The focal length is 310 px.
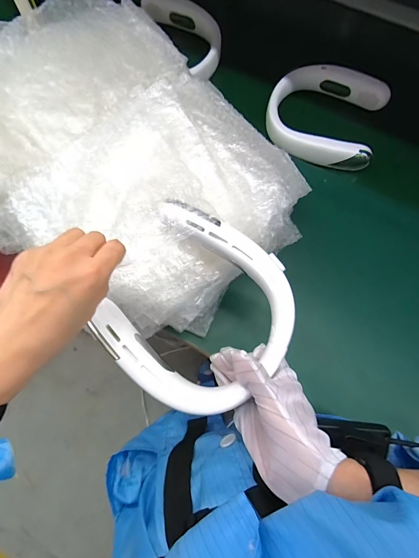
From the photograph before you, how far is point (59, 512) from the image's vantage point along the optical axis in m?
1.112

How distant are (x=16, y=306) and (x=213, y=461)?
0.821 ft

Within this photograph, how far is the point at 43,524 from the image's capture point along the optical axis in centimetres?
109.1

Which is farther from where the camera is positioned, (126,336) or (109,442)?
(109,442)

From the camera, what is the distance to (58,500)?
112.0 centimetres

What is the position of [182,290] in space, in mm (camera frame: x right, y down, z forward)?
(-34, 15, 394)

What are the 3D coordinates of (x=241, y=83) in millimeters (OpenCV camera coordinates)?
(67, -407, 652)

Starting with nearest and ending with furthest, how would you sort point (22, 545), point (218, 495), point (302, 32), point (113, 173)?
point (218, 495)
point (113, 173)
point (22, 545)
point (302, 32)

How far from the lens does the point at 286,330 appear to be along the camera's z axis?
293mm

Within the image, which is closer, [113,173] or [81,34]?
[113,173]

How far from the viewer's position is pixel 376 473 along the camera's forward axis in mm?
235

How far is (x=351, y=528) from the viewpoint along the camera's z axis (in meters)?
0.171

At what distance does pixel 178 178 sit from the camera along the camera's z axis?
33.8 cm

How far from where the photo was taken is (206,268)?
15.21 inches

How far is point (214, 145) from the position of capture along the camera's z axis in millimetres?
392

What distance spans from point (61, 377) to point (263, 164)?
44.86 inches

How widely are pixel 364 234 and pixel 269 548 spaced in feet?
1.751

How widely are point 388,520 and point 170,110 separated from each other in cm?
42.9

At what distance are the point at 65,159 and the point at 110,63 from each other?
7.94 inches

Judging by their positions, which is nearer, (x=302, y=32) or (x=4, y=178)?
(x=4, y=178)

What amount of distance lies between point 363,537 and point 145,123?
409 millimetres

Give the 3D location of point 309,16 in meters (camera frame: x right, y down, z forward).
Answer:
(0.364, -0.954, 1.139)

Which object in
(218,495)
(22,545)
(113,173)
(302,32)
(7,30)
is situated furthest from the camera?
(302,32)
